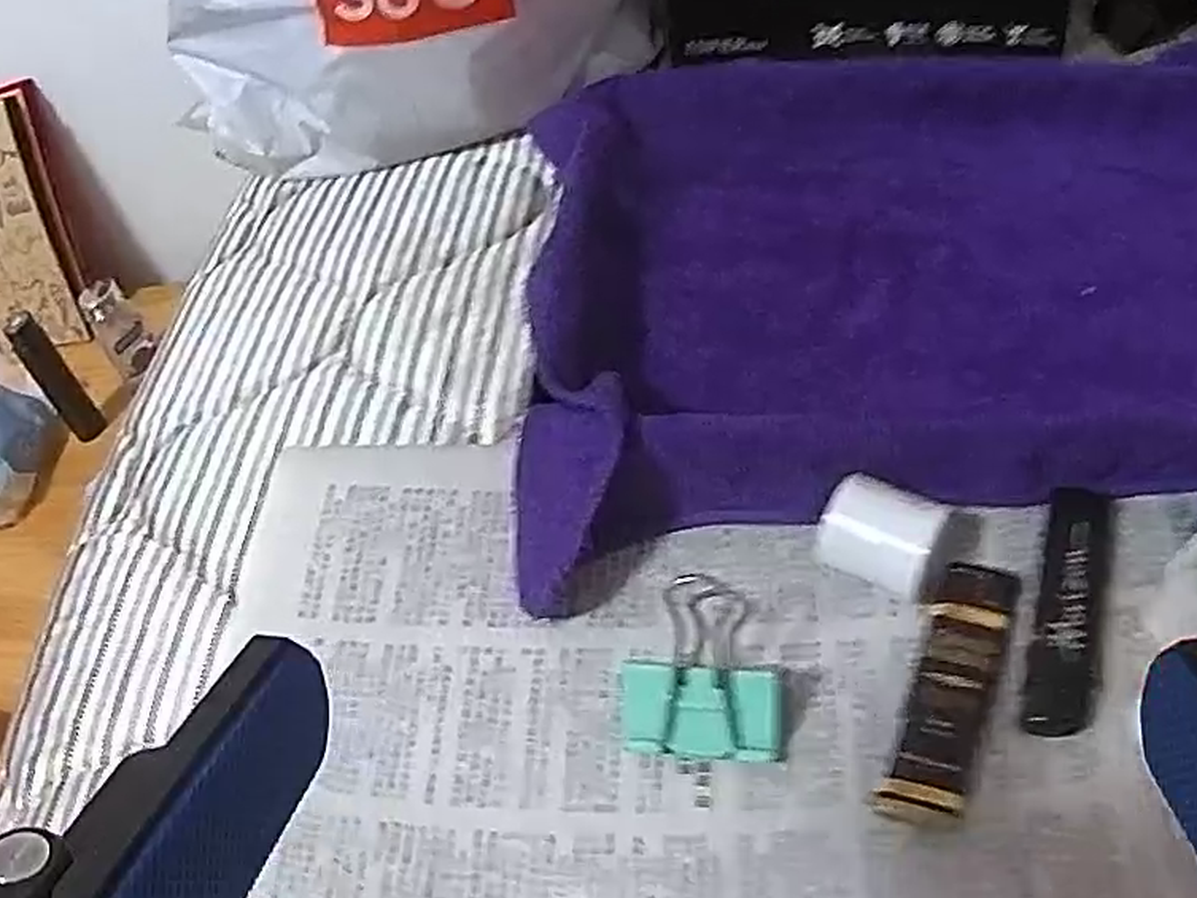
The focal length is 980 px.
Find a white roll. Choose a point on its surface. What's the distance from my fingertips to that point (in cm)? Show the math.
Where the fingertips would meet: at (735, 622), depth ~ 13.1 cm
White roll: at (883, 528), depth ~ 26.7 cm
Forward = object depth - fingertip depth = 26.7 - 13.1 = 13.6 cm
Right of the fingertips ~ 4.1 cm
Down from the fingertips ~ 1.0 cm
Straight-line distance = sqrt(forward**2 + right**2 + down**2) = sqrt(13.6**2 + 4.1**2 + 1.0**2) = 14.2 cm
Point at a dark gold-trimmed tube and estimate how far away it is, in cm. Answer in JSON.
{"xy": [945, 688], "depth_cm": 24.9}
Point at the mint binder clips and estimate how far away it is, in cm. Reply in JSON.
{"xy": [701, 703], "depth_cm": 25.6}
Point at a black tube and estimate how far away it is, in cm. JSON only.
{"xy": [1072, 606], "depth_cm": 26.0}
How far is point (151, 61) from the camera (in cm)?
57.3
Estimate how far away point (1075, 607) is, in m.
0.259
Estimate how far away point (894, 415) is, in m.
0.280
